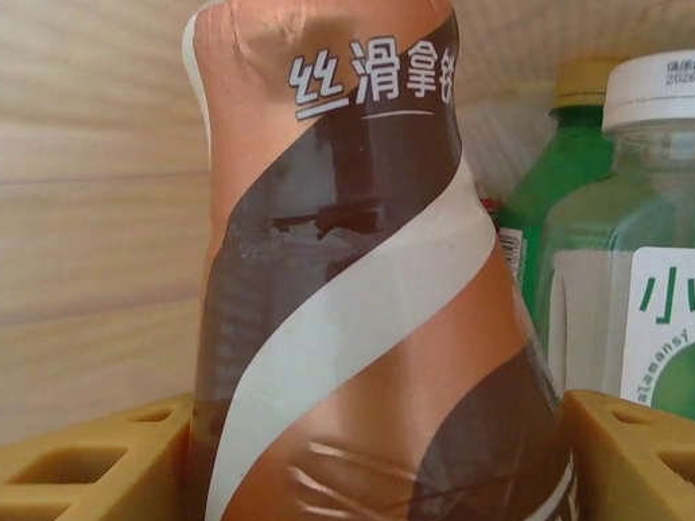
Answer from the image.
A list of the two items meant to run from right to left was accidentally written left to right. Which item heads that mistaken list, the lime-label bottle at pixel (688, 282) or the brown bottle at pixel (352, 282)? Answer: the brown bottle
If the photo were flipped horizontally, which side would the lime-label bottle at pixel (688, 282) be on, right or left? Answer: left
